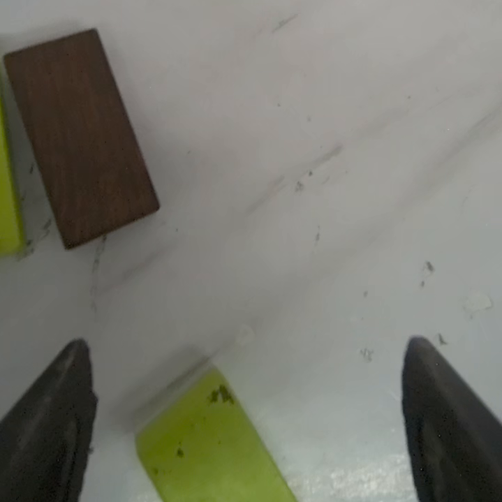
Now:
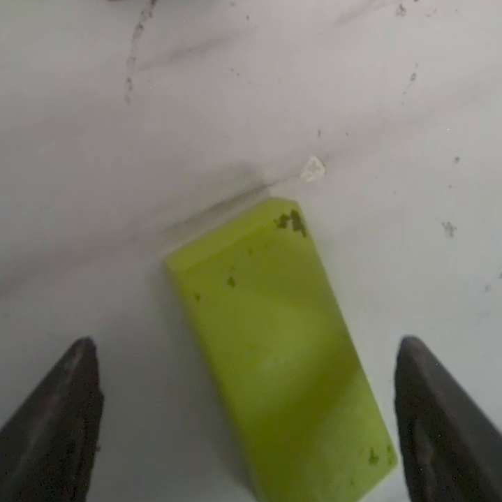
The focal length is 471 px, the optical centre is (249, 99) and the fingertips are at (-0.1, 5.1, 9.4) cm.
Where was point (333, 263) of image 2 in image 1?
[264, 413]
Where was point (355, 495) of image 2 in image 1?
out of view
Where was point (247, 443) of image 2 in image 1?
out of view
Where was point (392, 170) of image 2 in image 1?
[310, 318]
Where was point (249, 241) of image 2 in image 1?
[190, 418]
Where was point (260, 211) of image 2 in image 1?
[199, 387]
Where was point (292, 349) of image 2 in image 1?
[234, 495]
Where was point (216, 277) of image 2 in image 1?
[168, 452]
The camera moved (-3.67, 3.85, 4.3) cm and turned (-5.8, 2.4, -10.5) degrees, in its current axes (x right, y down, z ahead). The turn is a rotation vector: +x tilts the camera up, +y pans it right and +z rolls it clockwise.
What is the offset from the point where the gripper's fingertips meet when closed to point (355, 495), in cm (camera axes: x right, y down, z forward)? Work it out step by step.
In image 1: out of view, so can't triangulate
Depth by eye ≈ 10.3 cm
Right of the camera ≈ 2.3 cm
Down from the camera ≈ 8.1 cm
Offset = (right, down, depth) − fingertips = (2.3, 8.1, 10.3) − (-0.1, 5.1, 9.4) = (2.4, 3.0, 0.9) cm
Between the fingers? no
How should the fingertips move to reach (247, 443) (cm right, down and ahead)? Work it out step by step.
In image 1: out of view, so can't triangulate
Depth by eye ≈ 9.5 cm
Right of the camera ≈ 0.0 cm
Down from the camera ≈ 6.5 cm
Offset = (right, down, depth) − fingertips = (0.0, 6.5, 9.5) − (-0.1, 5.1, 9.4) = (0.1, 1.4, 0.1) cm
Between the fingers? maybe
